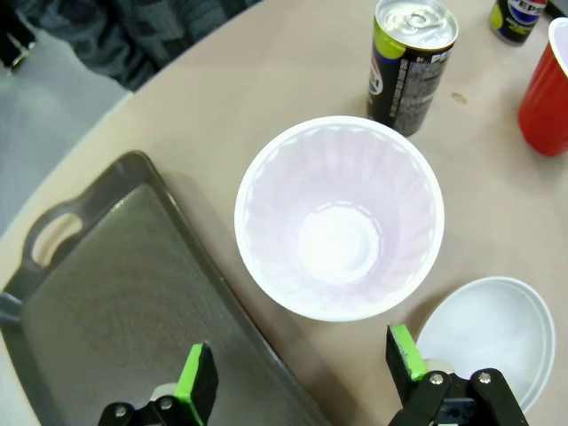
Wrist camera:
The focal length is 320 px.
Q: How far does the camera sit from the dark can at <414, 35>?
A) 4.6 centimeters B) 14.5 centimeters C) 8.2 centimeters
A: B
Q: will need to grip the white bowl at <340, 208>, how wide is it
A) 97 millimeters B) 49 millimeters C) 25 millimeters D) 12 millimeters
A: A
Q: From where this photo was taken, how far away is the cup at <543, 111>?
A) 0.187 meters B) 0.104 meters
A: A
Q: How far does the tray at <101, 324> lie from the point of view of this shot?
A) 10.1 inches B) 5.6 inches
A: A
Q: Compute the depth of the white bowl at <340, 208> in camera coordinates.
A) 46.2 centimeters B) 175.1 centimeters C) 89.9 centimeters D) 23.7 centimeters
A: D
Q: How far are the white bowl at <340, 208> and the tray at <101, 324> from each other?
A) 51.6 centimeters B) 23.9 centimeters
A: B
